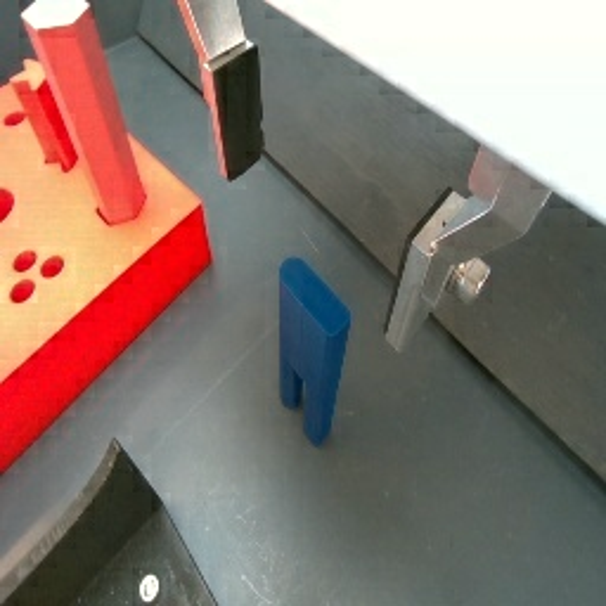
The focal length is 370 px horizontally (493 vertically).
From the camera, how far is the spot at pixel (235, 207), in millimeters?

~342 millimeters

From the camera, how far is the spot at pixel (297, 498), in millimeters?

~227 millimeters

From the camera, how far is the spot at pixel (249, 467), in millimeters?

~235 millimeters

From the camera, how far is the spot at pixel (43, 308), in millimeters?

~226 millimeters

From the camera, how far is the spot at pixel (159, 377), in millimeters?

~262 millimeters

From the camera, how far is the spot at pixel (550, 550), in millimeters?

~216 millimeters

